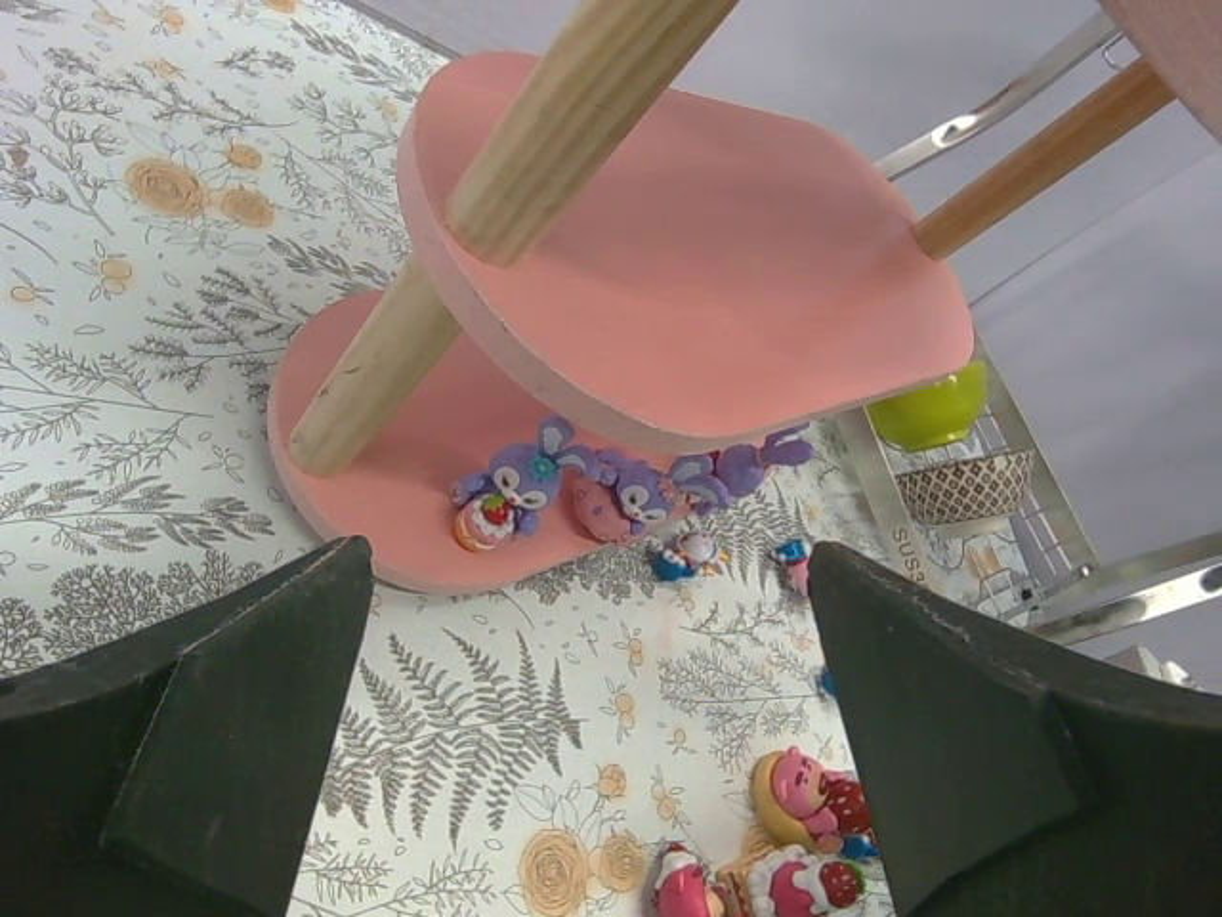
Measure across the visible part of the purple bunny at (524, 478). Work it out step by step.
Actual size ≈ 3.5 cm
Endpoints: (503, 447), (544, 506)
Size in the image = √((544 − 503)² + (506 − 447)²) = 72 px
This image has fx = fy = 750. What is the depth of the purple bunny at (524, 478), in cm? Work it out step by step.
Depth = focal length × actual size / size in the image = 750 × 3.5 / 72 = 36.5 cm
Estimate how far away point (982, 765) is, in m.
0.084
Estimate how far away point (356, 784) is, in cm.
32.8
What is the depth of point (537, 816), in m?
0.370
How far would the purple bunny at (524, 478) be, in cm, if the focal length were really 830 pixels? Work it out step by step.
Depth = focal length × actual size / size in the image = 830 × 3.5 / 72 = 40.3 cm
